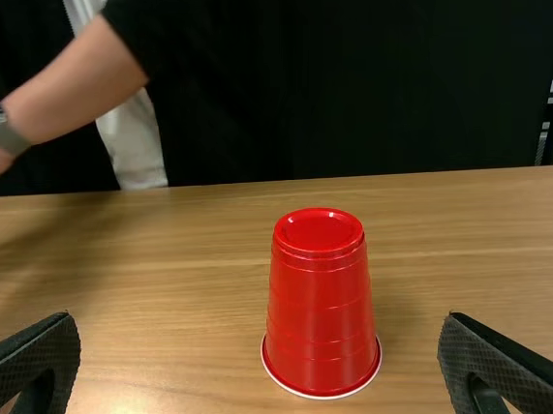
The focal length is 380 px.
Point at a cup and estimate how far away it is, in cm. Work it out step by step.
Location: (320, 347)
Edge pixels: (300, 210), (328, 399)
Size in pixels = √((328 − 300)² + (399 − 210)²) = 191 px
True size ≈ 13.8 cm
Depth = focal length × true size ÷ size in pixels = 380 × 13.8 ÷ 191 = 27.5 cm
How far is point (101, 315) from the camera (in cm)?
36.8
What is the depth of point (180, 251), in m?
0.462
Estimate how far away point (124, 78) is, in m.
0.458
